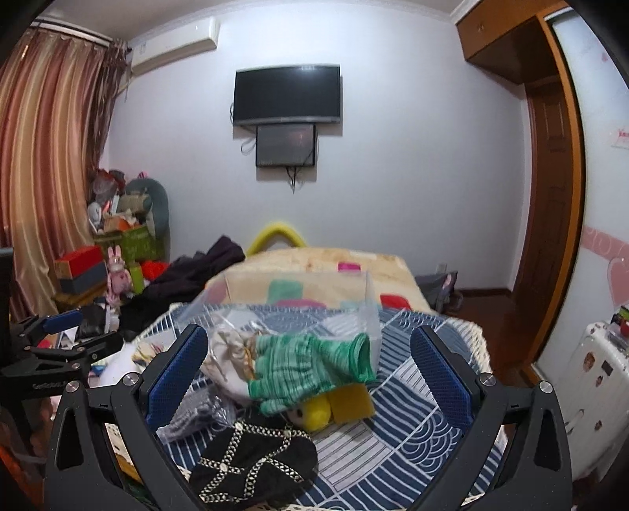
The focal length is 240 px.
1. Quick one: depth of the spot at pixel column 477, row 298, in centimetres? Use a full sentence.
From where the picture was taken, the spot at pixel column 477, row 298 is about 175.4 centimetres away.
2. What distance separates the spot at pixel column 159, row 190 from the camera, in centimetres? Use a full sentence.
The spot at pixel column 159, row 190 appears at a camera distance of 154.5 centimetres.
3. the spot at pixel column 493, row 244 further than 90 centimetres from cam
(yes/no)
Yes.
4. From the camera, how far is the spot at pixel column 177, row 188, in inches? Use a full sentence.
The range from the camera to the spot at pixel column 177, row 188 is 64.0 inches.
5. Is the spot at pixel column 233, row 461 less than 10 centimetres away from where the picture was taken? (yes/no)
No.
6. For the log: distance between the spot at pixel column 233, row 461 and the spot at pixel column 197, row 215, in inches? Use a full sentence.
Going straight from the spot at pixel column 233, row 461 to the spot at pixel column 197, row 215 covers 70.8 inches.
